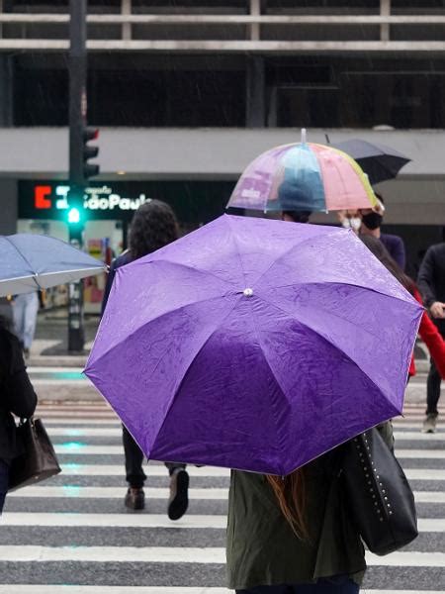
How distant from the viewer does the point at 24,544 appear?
7180 millimetres

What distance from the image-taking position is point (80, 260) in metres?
5.69

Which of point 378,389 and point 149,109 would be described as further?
point 149,109

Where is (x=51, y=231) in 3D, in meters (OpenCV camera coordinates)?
(-3.62, -1.40, 26.61)

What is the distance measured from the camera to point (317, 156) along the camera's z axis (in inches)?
303

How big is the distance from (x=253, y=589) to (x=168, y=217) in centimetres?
411

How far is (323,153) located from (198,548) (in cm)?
251

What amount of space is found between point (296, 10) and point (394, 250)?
18.6 metres

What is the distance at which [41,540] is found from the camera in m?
7.30

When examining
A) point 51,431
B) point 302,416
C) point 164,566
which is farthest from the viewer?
point 51,431

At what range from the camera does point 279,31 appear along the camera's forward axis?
2656 centimetres

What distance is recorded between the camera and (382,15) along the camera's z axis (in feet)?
83.6

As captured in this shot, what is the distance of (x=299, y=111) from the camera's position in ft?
90.5

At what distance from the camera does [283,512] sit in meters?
3.44

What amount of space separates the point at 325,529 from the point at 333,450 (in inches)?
8.4

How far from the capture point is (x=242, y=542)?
11.6 feet

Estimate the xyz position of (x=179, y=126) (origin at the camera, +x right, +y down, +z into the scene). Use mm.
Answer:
(-952, -3775, 27734)

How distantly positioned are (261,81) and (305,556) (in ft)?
78.6

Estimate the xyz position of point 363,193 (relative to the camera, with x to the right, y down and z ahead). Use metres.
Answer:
(0.84, -0.62, 7.51)

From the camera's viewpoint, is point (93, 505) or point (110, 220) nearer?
point (93, 505)

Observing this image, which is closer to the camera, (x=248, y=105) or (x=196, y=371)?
(x=196, y=371)

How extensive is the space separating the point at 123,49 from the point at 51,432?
585 inches

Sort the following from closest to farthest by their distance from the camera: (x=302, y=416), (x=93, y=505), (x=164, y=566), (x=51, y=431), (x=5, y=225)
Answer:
(x=302, y=416), (x=164, y=566), (x=93, y=505), (x=51, y=431), (x=5, y=225)
